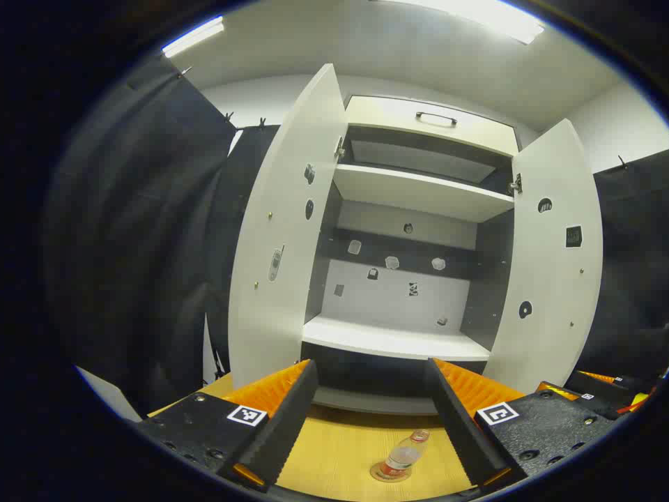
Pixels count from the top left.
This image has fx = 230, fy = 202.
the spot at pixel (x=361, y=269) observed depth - 0.748 m
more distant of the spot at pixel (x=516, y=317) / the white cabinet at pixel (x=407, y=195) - the white cabinet at pixel (x=407, y=195)
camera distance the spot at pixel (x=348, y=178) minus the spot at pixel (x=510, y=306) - 0.209 m
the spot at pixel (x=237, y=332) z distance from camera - 0.251 m
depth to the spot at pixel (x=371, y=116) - 0.501 m
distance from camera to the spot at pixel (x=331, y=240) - 0.750 m
